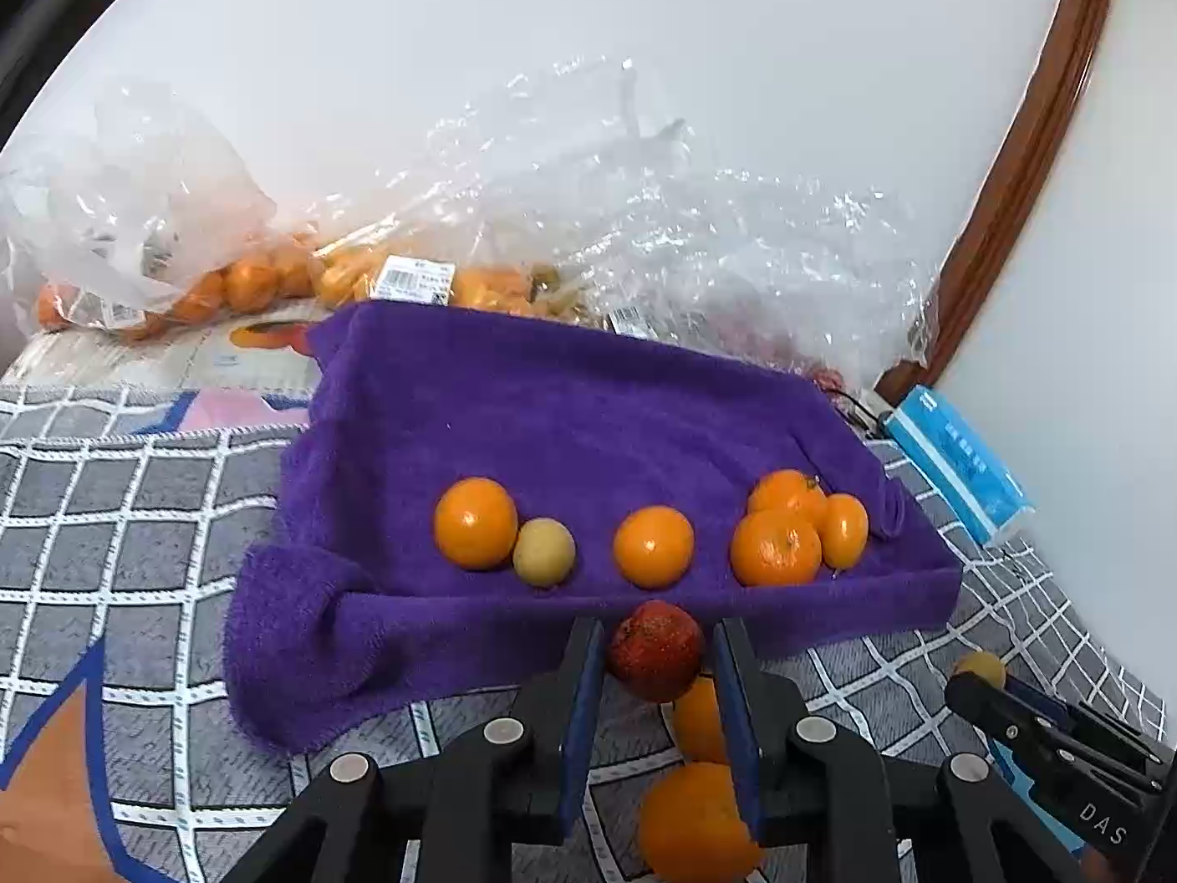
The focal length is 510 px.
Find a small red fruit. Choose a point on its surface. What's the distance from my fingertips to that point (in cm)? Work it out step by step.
Where the fingertips would meet: at (656, 635), depth ≈ 13.1 cm
Small red fruit: at (654, 655), depth ≈ 11.4 cm
Ahead = object depth − fingertip depth = 11.4 − 13.1 = -1.7 cm
Right of the fingertips ≈ 0.0 cm
Down from the fingertips ≈ 0.0 cm
Distance = √(ahead² + right² + down²) = √((-1.7)² + 0.0² + 0.0²) = 1.7 cm
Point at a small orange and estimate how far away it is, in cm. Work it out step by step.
Position in the image: (472, 515)
Edge pixels: (476, 477), (476, 569)
Size in pixels = 569 − 477 = 92 px
Actual size ≈ 3.2 cm
Distance from the camera = focal length × actual size / size in pixels = 510 × 3.2 / 92 = 17.7 cm
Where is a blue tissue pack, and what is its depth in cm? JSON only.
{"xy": [988, 500], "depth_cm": 37.2}
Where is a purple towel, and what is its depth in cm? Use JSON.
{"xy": [352, 621], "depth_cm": 11.1}
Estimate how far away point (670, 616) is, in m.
0.119
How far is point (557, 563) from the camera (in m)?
0.179
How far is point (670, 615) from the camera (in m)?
0.119
